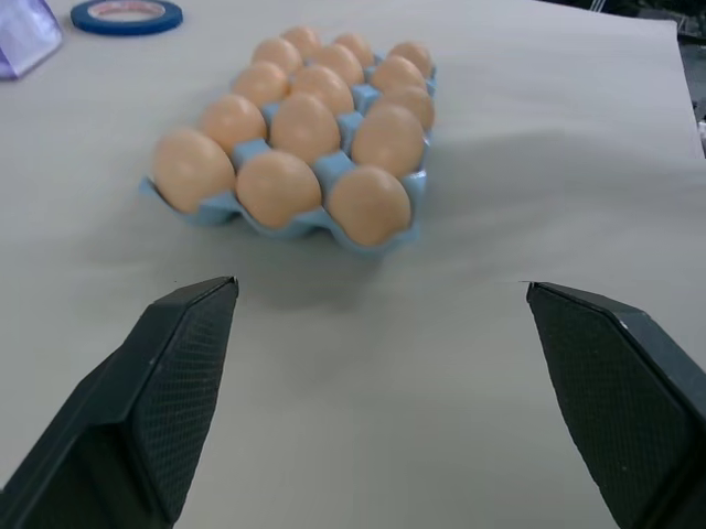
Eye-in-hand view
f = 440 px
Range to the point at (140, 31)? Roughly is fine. 46 centimeters.
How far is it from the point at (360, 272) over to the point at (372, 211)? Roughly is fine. 3 centimeters.
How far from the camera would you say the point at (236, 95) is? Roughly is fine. 25 centimeters.
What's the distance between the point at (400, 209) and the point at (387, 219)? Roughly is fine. 1 centimeter.
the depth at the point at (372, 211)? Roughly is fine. 21 centimeters.
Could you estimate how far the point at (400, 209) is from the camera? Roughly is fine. 21 centimeters.
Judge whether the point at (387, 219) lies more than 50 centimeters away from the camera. No.
